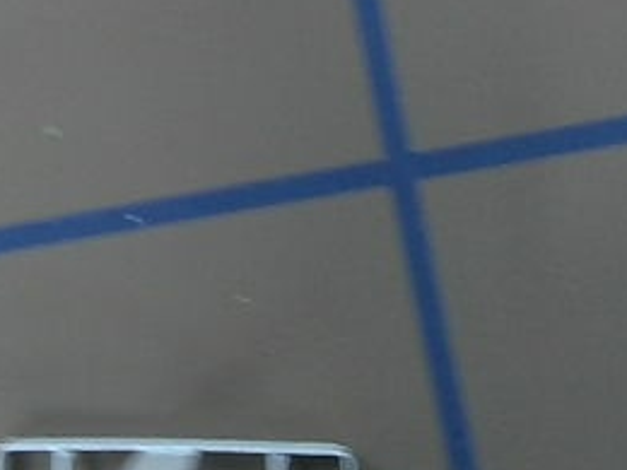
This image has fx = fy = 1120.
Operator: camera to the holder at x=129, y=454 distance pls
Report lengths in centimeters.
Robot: Around 43 centimeters
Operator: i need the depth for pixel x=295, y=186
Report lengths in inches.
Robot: Around 17 inches
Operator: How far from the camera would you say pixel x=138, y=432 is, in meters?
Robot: Around 0.43 meters
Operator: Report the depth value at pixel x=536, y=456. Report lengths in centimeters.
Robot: Around 43 centimeters
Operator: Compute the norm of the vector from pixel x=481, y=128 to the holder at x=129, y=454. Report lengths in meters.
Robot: Around 0.18 meters
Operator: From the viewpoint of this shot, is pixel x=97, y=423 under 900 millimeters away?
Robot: Yes
